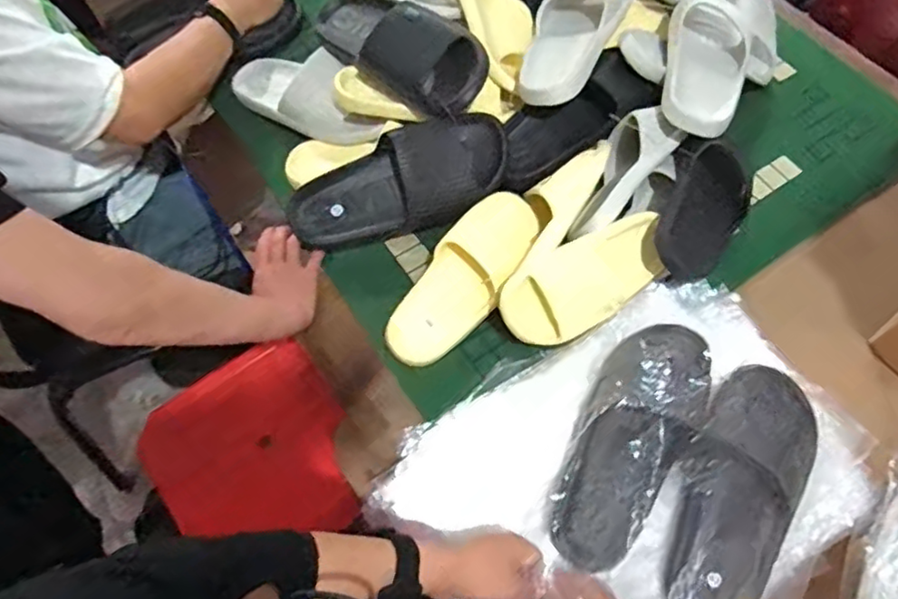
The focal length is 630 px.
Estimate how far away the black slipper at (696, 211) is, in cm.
76.9
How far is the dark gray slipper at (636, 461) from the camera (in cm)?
64.4
